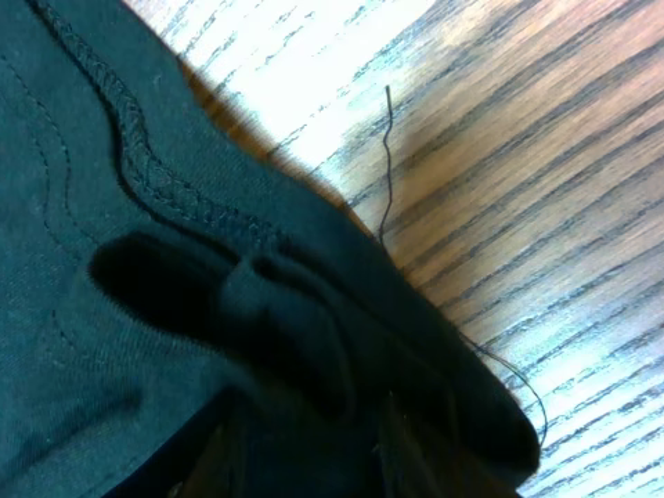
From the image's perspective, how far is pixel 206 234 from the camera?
9.3 cm

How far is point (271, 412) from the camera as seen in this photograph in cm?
9.0

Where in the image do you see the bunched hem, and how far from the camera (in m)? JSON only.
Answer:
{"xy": [302, 311], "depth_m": 0.092}

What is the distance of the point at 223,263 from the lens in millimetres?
94

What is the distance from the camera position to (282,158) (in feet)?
0.298

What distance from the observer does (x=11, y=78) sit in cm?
9.1

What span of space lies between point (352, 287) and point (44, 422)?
89 millimetres

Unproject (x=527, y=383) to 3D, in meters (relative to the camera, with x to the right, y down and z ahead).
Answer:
(0.040, 0.028, 0.095)

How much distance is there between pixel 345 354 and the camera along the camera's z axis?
0.304 ft

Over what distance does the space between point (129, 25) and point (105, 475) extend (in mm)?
109

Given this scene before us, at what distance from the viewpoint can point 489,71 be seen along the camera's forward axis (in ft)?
0.271

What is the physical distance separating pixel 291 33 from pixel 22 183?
0.221ft

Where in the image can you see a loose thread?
(389,176)

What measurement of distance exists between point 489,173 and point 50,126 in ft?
0.296

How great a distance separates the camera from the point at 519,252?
0.292 ft

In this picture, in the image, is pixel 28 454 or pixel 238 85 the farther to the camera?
pixel 28 454

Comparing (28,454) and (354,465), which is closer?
(354,465)

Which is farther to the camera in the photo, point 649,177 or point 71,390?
point 71,390

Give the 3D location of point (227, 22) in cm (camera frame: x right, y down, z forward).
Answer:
(-2.0, -4.4, 8.6)
